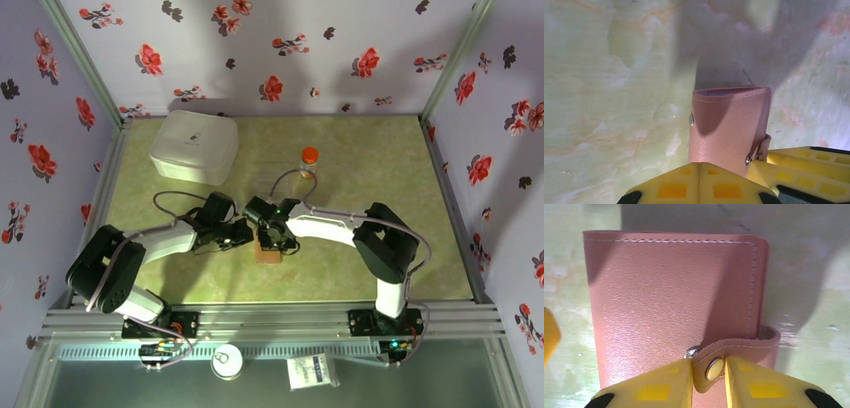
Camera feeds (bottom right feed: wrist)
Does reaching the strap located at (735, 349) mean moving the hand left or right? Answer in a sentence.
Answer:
To center on the strap located at (735, 349), the arm must translate right.
